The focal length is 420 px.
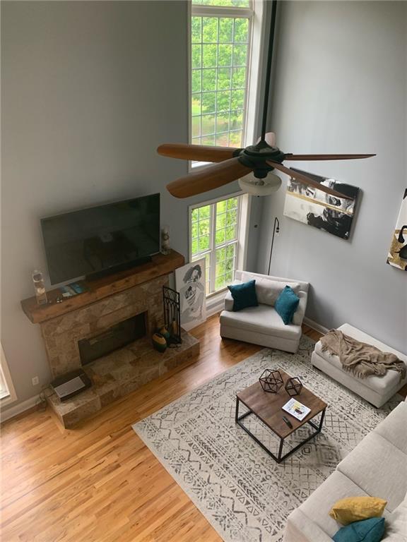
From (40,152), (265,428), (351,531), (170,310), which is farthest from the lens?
(170,310)

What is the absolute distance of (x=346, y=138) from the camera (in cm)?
514

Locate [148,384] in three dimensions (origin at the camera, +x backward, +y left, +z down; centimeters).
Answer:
(-537, 71, 145)

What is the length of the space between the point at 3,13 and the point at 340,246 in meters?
4.48

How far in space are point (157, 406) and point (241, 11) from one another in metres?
4.97

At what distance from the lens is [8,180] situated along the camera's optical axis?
156 inches

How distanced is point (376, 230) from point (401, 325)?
1241 mm

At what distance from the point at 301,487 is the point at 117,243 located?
3.25 metres

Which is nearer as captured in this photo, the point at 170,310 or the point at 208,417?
the point at 208,417

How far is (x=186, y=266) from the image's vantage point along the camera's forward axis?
5.95 meters

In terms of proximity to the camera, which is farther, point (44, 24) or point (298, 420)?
point (298, 420)

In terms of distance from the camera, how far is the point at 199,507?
4074 mm

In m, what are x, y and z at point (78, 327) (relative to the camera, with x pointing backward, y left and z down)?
(-4.95, 1.46, 0.66)

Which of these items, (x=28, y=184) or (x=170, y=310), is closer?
(x=28, y=184)

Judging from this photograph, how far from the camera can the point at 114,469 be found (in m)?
4.41

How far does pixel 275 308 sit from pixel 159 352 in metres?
1.76

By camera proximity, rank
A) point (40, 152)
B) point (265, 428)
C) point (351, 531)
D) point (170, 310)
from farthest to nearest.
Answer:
point (170, 310) → point (265, 428) → point (40, 152) → point (351, 531)

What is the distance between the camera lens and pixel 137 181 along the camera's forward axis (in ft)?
16.2

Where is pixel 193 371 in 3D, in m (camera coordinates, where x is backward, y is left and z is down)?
(-5.61, 0.14, 1.34)

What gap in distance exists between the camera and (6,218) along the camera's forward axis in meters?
4.09

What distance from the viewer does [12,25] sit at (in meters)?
3.52

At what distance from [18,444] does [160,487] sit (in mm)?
1668

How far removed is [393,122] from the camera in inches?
182
